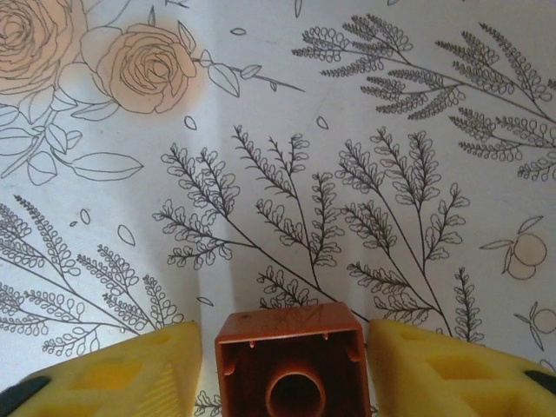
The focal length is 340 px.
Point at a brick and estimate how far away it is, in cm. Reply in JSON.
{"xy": [287, 323], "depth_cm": 7.9}
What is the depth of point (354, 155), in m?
0.096
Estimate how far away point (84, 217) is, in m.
0.097
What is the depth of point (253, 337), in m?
0.072
